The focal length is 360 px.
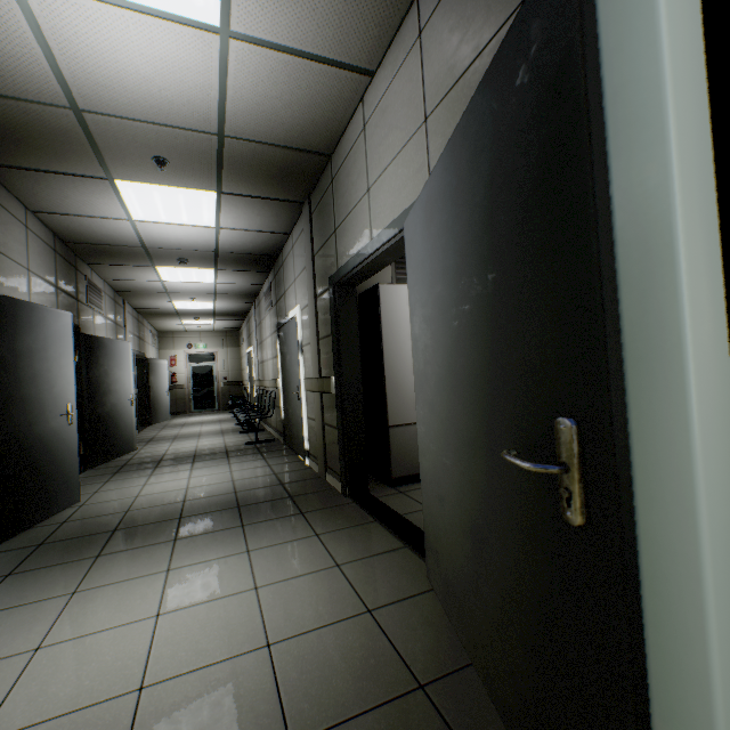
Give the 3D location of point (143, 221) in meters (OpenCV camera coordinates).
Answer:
(-2.82, -1.82, 4.64)

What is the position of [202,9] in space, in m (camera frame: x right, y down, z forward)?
(-0.91, -1.99, 2.04)

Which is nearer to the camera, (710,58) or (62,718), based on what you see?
(710,58)

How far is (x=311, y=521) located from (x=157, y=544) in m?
1.17

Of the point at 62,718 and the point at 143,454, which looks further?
the point at 143,454

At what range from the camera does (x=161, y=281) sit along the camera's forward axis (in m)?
7.36

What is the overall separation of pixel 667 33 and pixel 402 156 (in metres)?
2.16

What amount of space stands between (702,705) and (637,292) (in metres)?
0.43

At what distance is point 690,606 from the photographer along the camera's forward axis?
1.23 ft

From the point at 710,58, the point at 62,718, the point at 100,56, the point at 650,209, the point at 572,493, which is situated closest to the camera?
the point at 650,209

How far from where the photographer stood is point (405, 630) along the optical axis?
66.9 inches

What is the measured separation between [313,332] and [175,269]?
388cm

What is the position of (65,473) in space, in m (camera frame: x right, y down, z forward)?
(-3.02, 1.10, 3.68)

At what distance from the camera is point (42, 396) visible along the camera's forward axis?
11.3 ft

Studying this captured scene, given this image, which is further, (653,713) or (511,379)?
(511,379)

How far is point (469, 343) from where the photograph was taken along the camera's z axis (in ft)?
4.21

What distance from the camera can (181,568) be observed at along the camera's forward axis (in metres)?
2.40

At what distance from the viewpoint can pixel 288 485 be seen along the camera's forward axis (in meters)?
4.09

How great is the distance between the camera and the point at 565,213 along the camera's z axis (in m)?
0.76

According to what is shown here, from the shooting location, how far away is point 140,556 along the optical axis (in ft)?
8.57

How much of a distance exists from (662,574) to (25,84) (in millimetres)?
3950

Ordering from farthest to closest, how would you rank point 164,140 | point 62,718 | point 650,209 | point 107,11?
point 164,140, point 107,11, point 62,718, point 650,209

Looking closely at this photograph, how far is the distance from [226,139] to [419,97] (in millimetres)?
1892
